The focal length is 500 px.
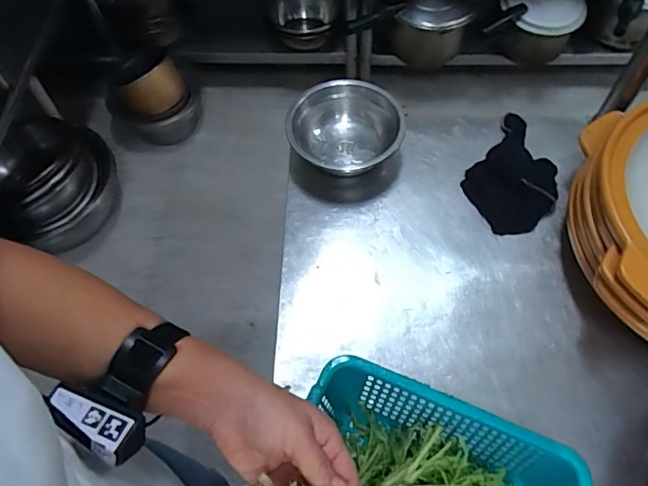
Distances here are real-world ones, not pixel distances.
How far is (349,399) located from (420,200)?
1.057 ft

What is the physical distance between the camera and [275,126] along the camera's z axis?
1.844m

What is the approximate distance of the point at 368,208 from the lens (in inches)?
28.99

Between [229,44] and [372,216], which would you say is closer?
[372,216]

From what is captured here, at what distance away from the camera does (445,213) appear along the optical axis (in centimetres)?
73.2

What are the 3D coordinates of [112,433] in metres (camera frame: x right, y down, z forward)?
(-0.146, 0.131, 0.353)

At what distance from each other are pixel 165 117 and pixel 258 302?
74.3 cm

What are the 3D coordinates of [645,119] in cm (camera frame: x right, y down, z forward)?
(41.7, -16.0, 62.1)

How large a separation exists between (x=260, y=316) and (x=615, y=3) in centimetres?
173.3

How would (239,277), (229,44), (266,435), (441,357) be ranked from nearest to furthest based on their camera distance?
(266,435), (441,357), (239,277), (229,44)

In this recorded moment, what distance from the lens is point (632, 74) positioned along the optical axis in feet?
2.293

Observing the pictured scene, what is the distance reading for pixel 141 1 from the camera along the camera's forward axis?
172.5cm

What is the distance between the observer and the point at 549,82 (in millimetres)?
1903

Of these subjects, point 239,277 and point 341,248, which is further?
point 239,277

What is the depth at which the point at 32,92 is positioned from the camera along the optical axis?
1713 millimetres

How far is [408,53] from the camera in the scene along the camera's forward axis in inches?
69.86

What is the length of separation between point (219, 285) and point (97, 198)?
0.490 m

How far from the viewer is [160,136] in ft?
6.024

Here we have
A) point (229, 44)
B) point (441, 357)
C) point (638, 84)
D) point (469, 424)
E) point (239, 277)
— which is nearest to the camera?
point (469, 424)

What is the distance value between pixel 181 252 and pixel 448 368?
3.879 ft

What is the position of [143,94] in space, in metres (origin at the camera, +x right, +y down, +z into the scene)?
(-0.597, -0.491, 1.688)

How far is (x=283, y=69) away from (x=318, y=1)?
0.279 metres

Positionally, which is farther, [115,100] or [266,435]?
[115,100]
